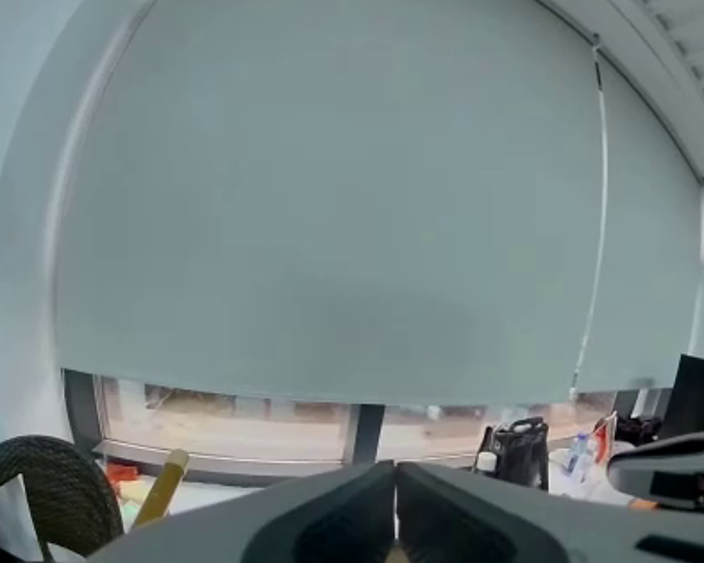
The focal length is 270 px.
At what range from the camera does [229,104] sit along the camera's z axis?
60.2cm

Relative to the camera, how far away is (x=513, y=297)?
0.736 metres

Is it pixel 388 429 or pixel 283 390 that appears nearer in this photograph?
pixel 283 390

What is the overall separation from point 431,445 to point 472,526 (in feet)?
3.778

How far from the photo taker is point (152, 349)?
57.0cm

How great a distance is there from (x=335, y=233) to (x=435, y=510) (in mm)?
609

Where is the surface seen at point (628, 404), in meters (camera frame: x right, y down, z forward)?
(1.663, 0.685, 1.015)

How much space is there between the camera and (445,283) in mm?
692

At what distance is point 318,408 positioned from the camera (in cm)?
88.7

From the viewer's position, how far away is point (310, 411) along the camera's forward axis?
883 mm

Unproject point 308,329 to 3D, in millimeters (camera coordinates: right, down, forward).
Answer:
(-105, 112, 631)

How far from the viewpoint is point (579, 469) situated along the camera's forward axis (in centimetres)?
73.6

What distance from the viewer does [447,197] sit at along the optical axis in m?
0.694

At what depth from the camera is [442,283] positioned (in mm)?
691

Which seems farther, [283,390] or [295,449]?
[295,449]

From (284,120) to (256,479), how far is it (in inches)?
39.90

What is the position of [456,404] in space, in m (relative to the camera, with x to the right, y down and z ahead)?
(0.306, 0.361, 0.700)

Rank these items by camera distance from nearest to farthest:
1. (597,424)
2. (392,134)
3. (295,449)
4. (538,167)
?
(392,134) < (538,167) < (295,449) < (597,424)

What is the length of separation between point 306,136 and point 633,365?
5.863ft

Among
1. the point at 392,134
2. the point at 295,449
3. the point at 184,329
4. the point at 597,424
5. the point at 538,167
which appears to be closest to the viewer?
the point at 184,329

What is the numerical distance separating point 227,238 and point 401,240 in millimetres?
406

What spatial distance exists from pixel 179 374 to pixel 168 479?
390 millimetres

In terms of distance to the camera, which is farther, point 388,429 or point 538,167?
point 388,429
